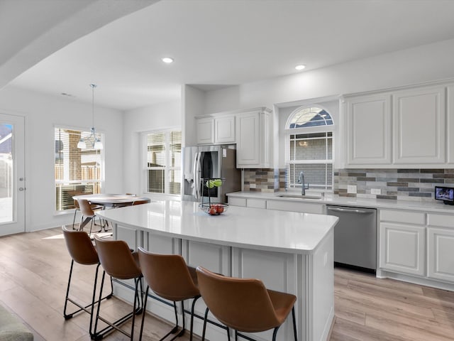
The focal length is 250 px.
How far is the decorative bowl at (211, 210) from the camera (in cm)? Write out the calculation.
Edge pixels: (198, 206), (228, 206)
Real size ≈ 27.1 cm
Size in the image = 228 − 198 = 30 px
Distance from the camera = focal length × real size ÷ size in the image = 250 × 27.1 ÷ 30 = 225.8 cm
